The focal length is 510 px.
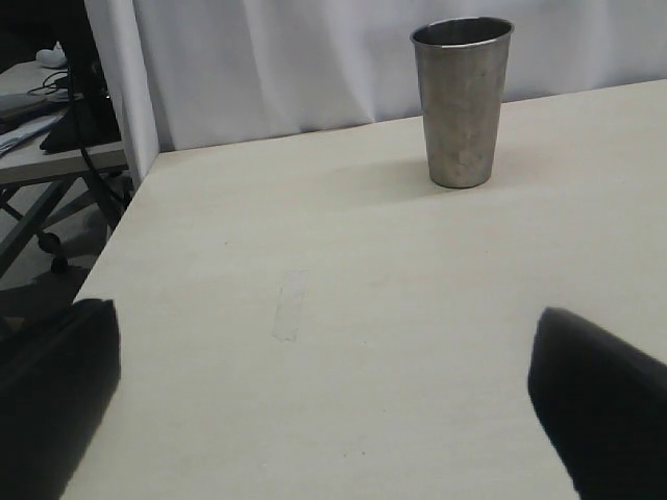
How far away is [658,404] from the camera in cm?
7.1

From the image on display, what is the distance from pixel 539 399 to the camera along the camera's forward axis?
0.097 m

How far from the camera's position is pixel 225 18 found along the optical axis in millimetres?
598

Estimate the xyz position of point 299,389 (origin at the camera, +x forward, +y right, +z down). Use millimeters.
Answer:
(338, -21, 107)

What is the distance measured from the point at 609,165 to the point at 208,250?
398mm

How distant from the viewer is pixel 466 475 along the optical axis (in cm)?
27.5

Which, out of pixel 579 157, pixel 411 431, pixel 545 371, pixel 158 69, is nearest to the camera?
pixel 545 371

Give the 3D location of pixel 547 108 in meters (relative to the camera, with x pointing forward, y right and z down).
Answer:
(0.634, 0.265, -0.145)

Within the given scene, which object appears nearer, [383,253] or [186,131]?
[383,253]

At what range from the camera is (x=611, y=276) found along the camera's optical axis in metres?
0.381

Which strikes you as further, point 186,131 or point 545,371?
point 186,131

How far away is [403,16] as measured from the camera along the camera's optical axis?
2.023ft

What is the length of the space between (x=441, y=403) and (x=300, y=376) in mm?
94

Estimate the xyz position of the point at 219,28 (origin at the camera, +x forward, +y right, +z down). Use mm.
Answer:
(605, -131, -232)

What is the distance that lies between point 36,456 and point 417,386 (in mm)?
278

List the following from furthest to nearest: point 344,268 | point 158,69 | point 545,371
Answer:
point 158,69 > point 344,268 > point 545,371

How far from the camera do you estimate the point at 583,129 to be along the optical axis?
577 mm

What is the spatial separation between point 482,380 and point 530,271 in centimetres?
11.5

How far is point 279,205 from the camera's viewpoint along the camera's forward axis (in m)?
0.538

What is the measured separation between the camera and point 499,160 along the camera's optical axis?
21.61 inches

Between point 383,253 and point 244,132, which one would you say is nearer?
point 383,253

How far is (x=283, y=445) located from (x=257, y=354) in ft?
0.253

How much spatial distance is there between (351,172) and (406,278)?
0.650ft
